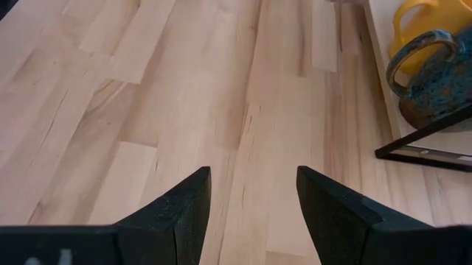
### A scanner reads this picture one horizontal line at a time, beginning with the top line. Which of the blue mug located at x=436, y=94 or the handle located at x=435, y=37 does it reach first?
The handle.

### Would a person facing the camera need to reach to their left to get the handle?
Yes.

### Taking the top-left corner as the origin, which would have the minimum y pixel coordinate, the handle or the blue mug located at x=436, y=94?
The handle.

